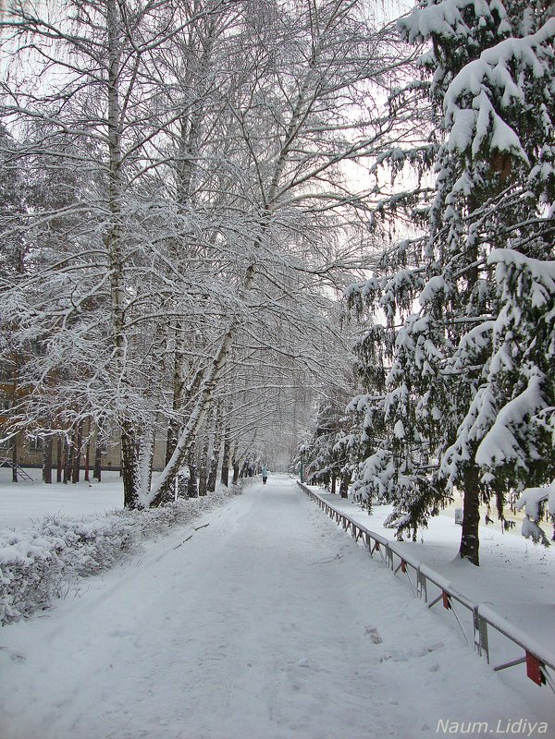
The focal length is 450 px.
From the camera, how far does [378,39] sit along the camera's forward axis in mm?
8180

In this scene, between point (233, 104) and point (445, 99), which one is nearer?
point (445, 99)

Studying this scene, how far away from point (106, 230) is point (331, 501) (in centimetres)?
2182

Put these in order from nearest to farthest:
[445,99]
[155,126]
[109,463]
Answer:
1. [445,99]
2. [155,126]
3. [109,463]

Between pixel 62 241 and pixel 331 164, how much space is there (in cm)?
601

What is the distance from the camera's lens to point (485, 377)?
621 centimetres

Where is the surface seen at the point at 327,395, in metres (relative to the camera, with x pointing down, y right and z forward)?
(0.73, 1.39, 12.48)

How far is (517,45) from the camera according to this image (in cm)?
449

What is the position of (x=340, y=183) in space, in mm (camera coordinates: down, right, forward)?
(-4323, 1470, 10508)

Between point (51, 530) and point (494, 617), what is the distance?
529cm

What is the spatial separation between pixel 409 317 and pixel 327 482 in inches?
1012

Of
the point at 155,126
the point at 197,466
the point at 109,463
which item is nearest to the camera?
the point at 155,126

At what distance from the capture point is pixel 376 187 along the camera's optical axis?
8727mm

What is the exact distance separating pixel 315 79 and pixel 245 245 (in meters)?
3.68

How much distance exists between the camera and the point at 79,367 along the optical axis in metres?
10.2

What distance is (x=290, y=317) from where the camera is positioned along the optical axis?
984 cm

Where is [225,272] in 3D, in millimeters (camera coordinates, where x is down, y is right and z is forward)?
(-2119, -1145, 9930)

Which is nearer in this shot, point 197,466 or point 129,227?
point 129,227

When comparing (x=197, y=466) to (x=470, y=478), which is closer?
(x=470, y=478)

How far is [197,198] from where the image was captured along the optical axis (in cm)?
1106

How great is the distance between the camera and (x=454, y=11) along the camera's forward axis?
5.09 metres

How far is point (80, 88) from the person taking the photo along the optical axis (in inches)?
280

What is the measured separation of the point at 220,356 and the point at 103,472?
3978cm
